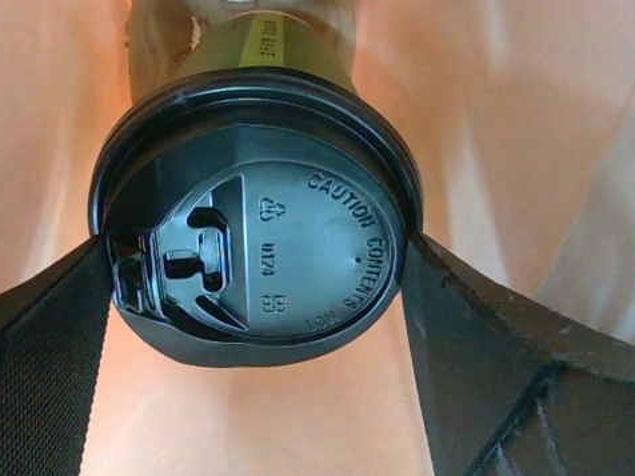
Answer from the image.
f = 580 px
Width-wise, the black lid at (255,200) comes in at 80mm.
